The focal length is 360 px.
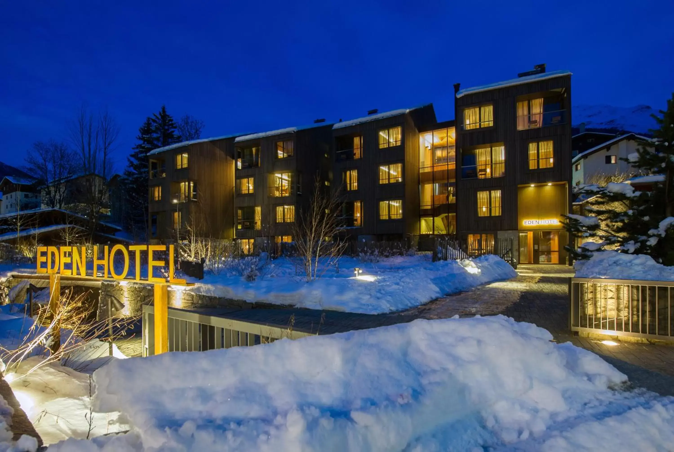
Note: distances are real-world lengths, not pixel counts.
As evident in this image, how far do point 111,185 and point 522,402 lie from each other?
2128 inches

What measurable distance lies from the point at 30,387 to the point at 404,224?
26.7 meters

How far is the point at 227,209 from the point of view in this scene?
37.8m

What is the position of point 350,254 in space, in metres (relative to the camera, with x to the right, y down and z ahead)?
(0.96, 2.00, 25.25)

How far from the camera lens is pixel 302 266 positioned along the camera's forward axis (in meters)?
16.2

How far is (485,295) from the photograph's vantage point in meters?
11.6

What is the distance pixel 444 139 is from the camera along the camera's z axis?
107ft

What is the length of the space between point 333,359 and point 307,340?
34cm

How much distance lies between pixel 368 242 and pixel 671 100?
17.5m

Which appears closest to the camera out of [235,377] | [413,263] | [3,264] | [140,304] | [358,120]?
[235,377]

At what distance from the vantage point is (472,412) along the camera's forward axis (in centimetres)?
366

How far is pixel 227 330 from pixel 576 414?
4311 millimetres

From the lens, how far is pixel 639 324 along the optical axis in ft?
21.2

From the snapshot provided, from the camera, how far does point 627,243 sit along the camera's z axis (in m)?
8.90

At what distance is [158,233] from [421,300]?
3481cm

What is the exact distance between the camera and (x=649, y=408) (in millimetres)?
3750

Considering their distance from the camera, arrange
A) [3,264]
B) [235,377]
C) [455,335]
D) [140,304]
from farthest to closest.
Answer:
[3,264]
[140,304]
[455,335]
[235,377]

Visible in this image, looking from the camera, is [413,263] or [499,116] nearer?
[413,263]

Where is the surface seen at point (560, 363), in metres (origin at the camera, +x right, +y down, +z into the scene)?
(2.59, 1.59, 4.22)

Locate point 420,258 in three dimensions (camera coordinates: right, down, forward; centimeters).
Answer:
(473, 187, 2067)

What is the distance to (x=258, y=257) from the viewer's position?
60.1 ft

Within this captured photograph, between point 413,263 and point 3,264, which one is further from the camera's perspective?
point 3,264

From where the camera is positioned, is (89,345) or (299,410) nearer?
(299,410)
